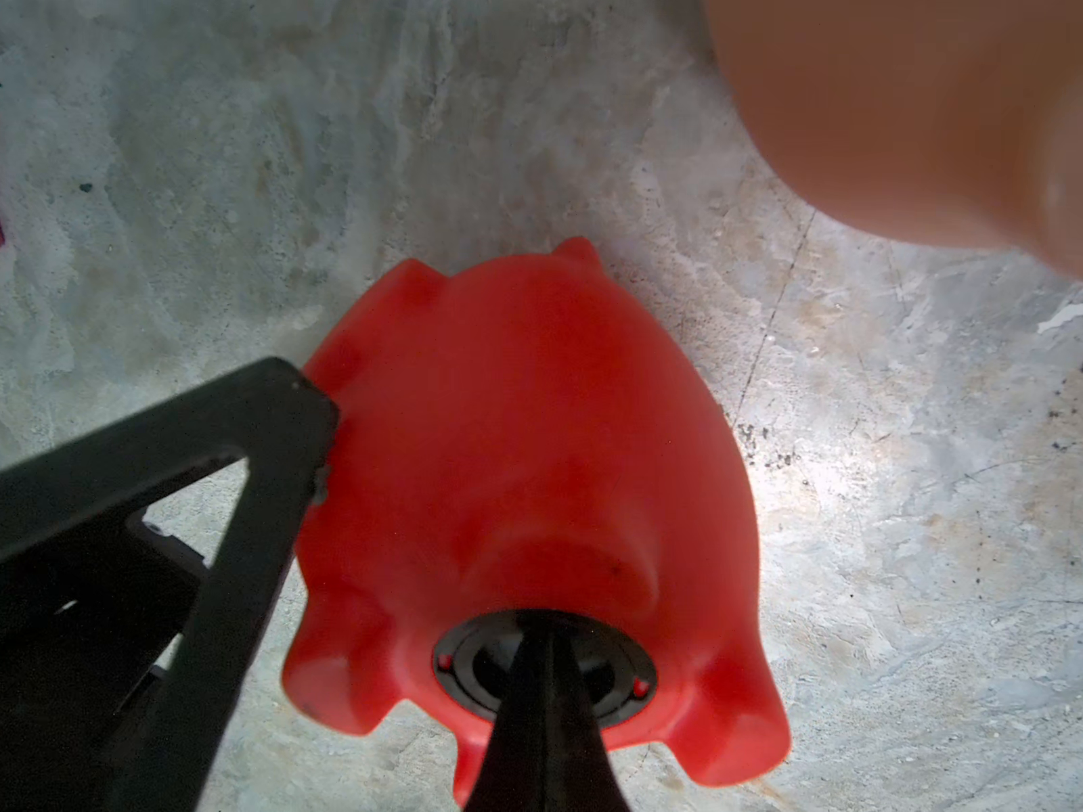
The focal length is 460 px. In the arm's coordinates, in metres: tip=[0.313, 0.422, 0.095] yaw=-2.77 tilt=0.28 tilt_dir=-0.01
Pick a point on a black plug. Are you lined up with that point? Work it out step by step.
Black plug: at (613, 675)
Where the gripper would land: (597, 458)
Offset right in the image ≈ 0.015 m
Offset up in the image ≈ 0.006 m (as if seen from straight overhead; perspective puts the point's pixel below the landing spot)
Image right, in the arm's axes = (cos(yaw), sin(yaw)) = (cos(-2.77), sin(-2.77)) = (-0.932, -0.363)
Image up, in the arm's axes = (-sin(yaw), cos(yaw)) = (0.363, -0.932)
Move = offset right × image right + offset up × image up = 0.015 × (-0.932, -0.363) + 0.006 × (0.363, -0.932) = (-0.012, -0.011) m
Goal = tip + move = (0.313, 0.422) + (-0.012, -0.011) = (0.301, 0.411) m
Distance to move = √((-0.012)² + (-0.011)²) = 0.016 m
Lined up (within 0.02 m)? 0.016 < 0.02, so yes
